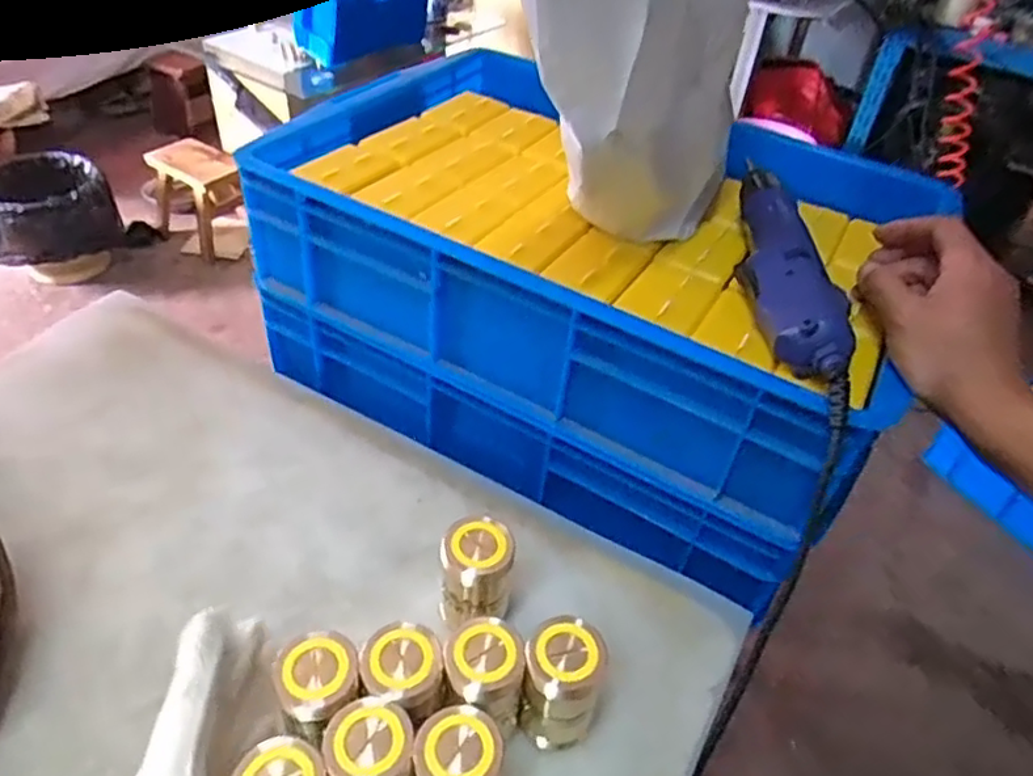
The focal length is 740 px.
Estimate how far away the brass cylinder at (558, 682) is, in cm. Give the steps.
Opposite edges: (569, 615), (558, 749)
Actual span across the line of sight ≈ 7.1 cm
Apparent span = √((569 − 558)² + (749 − 615)²) = 134 px
Depth = focal length × actual span ÷ apparent span = 740 × 7.1 ÷ 134 = 39.2 cm
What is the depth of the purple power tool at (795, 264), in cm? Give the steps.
Opposite edges: (744, 175), (845, 370)
Actual span across the line of sight ≈ 14.0 cm
Apparent span = √((845 − 744)² + (370 − 175)²) = 220 px
Depth = focal length × actual span ÷ apparent span = 740 × 14.0 ÷ 220 = 47.1 cm
